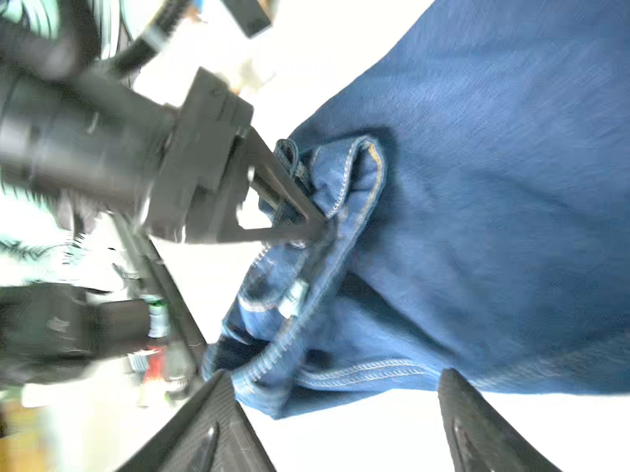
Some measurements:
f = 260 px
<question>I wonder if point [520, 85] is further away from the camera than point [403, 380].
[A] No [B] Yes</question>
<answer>[A] No</answer>
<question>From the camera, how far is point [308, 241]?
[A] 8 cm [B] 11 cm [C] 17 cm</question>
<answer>[C] 17 cm</answer>
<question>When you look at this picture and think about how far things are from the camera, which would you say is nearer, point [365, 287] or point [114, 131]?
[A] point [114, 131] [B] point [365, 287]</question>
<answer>[A] point [114, 131]</answer>
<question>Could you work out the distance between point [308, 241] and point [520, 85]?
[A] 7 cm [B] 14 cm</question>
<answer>[B] 14 cm</answer>
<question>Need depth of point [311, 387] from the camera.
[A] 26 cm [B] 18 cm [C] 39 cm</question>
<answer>[B] 18 cm</answer>
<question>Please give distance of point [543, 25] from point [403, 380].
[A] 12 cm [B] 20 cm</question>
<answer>[B] 20 cm</answer>
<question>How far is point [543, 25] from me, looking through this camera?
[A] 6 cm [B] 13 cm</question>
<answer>[B] 13 cm</answer>
